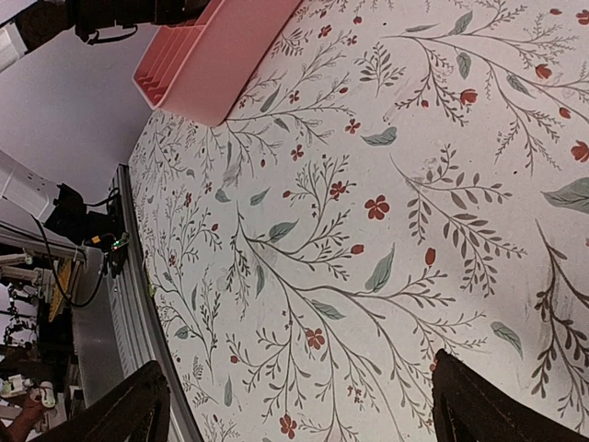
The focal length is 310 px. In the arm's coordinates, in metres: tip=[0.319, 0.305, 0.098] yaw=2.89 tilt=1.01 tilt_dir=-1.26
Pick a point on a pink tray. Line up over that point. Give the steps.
Pink tray: pixel (197, 64)
Spot straight below the gripper: (406, 352)
Offset right in the picture ≈ -0.151 m
Offset up in the picture ≈ 0.275 m
Picture right, in the arm's axes = (cos(yaw), sin(yaw)) = (cos(2.89), sin(2.89)) = (-0.969, 0.249)
Picture up, in the arm's axes = (-sin(yaw), cos(yaw)) = (-0.249, -0.969)
Move = offset right · picture right + offset up · picture up = -0.151 · (-0.969, 0.249) + 0.275 · (-0.249, -0.969) = (0.078, -0.304) m
Target = tip + move = (0.319, 0.305) + (0.078, -0.304) = (0.397, 0.001) m
Distance to move = √(0.078² + (-0.304)²) = 0.314 m
Already lined up (within 0.02 m)? 0.314 ≥ 0.02, so no
